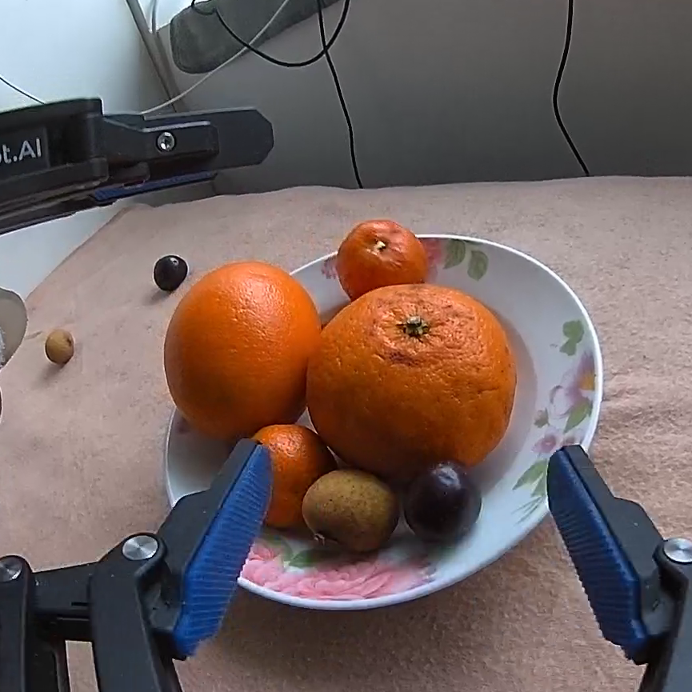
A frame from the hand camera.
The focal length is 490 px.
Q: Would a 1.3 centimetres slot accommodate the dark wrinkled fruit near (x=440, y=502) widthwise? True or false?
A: False
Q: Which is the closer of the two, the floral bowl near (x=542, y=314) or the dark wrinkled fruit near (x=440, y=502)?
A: dark wrinkled fruit
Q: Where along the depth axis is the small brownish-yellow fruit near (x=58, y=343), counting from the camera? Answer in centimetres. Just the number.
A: 31.3
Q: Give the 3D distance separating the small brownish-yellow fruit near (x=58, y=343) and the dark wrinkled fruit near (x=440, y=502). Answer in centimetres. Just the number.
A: 33.3
